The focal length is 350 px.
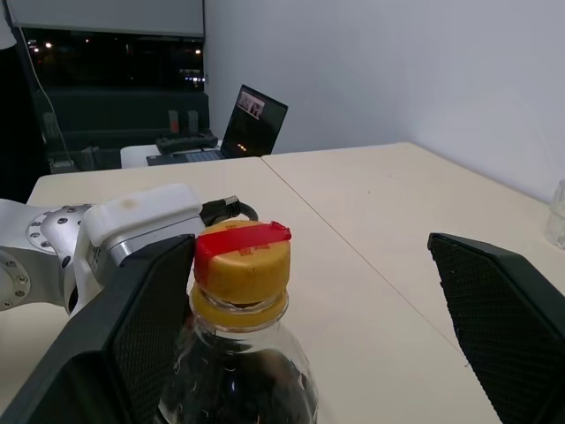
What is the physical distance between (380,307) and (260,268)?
28.9 centimetres

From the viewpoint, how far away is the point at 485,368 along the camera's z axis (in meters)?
0.077

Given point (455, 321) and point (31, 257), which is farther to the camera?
point (31, 257)

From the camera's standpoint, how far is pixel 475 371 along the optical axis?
81mm

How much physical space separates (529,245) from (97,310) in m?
0.543

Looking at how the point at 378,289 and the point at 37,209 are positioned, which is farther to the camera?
the point at 378,289

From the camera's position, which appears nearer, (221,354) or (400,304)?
(221,354)

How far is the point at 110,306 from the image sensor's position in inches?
2.46

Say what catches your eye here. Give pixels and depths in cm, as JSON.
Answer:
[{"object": "yellow cap", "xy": [243, 258], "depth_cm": 9.2}, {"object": "open laptop", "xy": [252, 119], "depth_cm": 94.0}]

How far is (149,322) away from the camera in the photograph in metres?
0.069

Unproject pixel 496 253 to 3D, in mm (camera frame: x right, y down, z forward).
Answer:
(48, 10, 76)

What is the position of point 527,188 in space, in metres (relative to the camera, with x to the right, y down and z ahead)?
(0.461, -0.037, 0.638)

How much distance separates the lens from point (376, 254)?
0.427 meters

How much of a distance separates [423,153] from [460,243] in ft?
2.444

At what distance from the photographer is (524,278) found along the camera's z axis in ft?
0.227

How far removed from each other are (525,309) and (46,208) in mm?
254

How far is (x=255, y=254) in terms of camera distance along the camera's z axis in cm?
9.4

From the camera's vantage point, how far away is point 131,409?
0.063m
